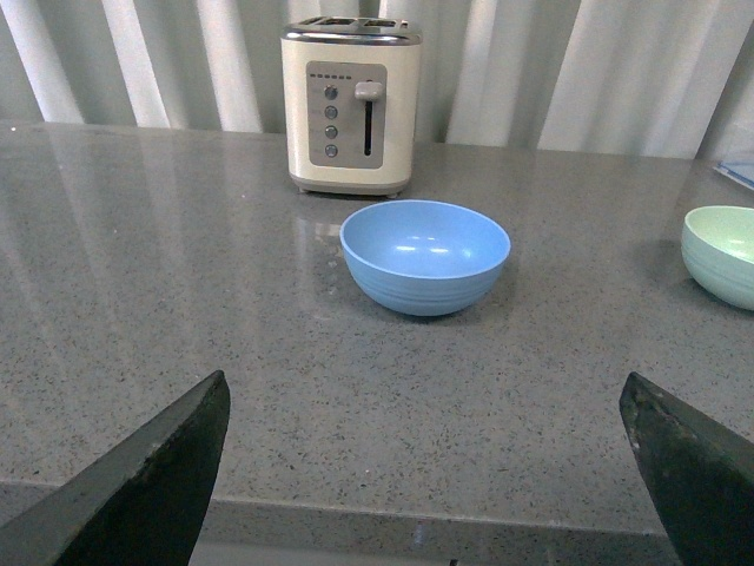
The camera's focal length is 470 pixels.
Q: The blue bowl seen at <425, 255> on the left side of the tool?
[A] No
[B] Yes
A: [A]
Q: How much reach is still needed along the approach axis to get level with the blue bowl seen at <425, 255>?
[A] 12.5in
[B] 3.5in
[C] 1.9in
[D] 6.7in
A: [A]
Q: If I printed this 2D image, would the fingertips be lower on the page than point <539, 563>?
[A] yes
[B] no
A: [B]
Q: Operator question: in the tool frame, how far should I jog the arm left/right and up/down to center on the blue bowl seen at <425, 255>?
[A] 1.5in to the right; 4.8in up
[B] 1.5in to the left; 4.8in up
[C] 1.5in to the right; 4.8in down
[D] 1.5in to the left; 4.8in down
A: [C]
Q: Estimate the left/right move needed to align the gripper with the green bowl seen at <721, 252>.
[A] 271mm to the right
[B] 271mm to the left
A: [A]
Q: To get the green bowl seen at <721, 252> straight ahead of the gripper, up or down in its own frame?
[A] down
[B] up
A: [A]
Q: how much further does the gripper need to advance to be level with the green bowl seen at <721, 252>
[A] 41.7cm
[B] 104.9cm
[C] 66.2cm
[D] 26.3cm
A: [D]
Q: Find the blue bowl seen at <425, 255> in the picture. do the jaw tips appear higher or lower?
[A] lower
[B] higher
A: [A]
